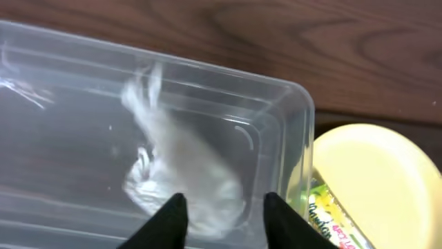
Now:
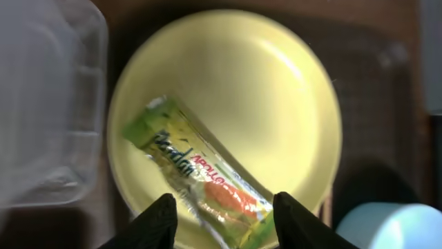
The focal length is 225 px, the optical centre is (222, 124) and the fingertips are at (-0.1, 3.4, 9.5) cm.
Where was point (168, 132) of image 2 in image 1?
[316, 205]
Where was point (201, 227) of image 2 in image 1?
out of view
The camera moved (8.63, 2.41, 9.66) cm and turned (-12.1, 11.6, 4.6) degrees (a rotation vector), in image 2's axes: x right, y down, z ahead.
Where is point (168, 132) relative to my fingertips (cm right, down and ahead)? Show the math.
Same point in image 1: (316, 205)
Lens distortion: small
With the camera's turn undone = (316, 205) rotated by (12.1, -11.6, -4.6) degrees = (267, 146)
Disparity in x = 267 - 168 = 99 px
Pixels from centre = 267 - 222 = 45 px
Depth = (focal length × move right - pixels from centre × move ahead) / disparity = (225 × 8.63 - 45 × 9.66) / 99 = (1941.75 - 434.7) / 99 = 1507.05 / 99 = 15.2 cm
Right of the camera = (x - centre x) × depth / focal length = (168 - 222) × 15.2 / 225 = -3.6 cm
Down from the camera = (y - centre y) × depth / focal length = (132 - 124) × 15.2 / 225 = 0.5 cm
From the fingertips = (right, down, depth) - fingertips = (-3.6, 0.5, 15.2) - (-0.1, 3.4, 9.5) = (-3.5, -2.9, 5.7) cm
Would the fingertips close on that exact spot? no
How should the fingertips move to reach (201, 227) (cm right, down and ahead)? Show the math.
Same point in image 1: out of view, so can't triangulate
Depth by eye ≈ 17.0 cm
Right of the camera = (x - centre x) × depth / focal length = (201 - 222) × 17.0 / 225 = -1.6 cm
Down from the camera = (y - centre y) × depth / focal length = (227 - 124) × 17.0 / 225 = 7.8 cm
From the fingertips = (right, down, depth) - fingertips = (-1.6, 7.8, 17.0) - (-0.1, 3.4, 9.5) = (-1.5, 4.4, 7.5) cm
Would the fingertips close on that exact spot? no
